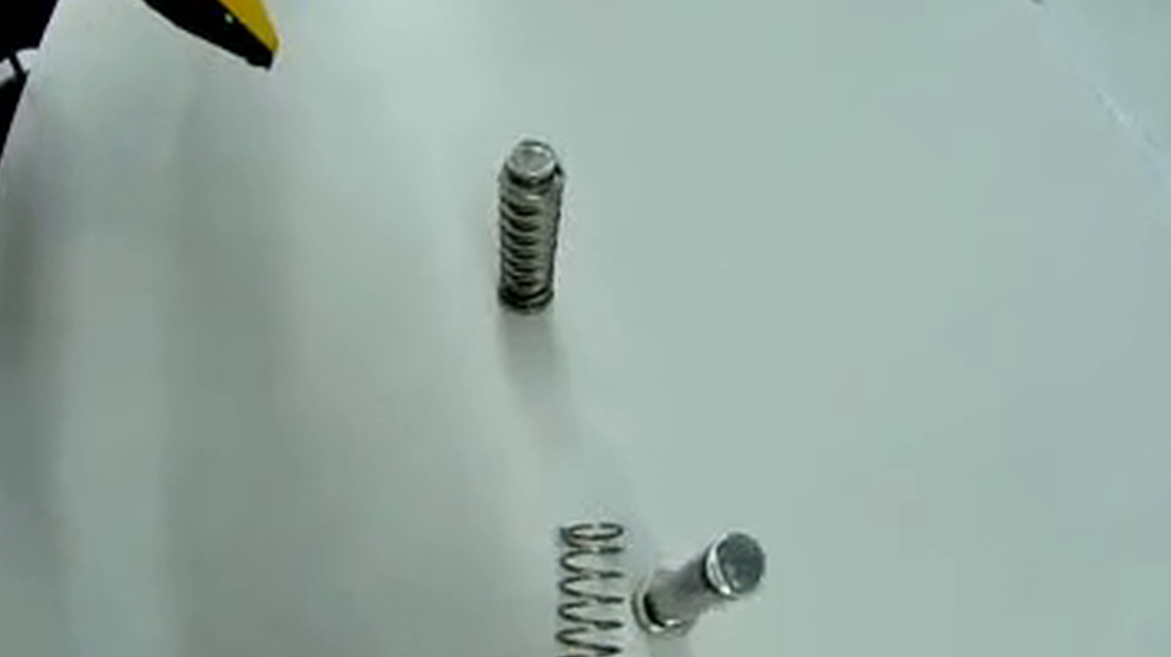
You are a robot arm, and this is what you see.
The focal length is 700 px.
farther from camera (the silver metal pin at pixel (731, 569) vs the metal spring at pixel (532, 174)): The metal spring.
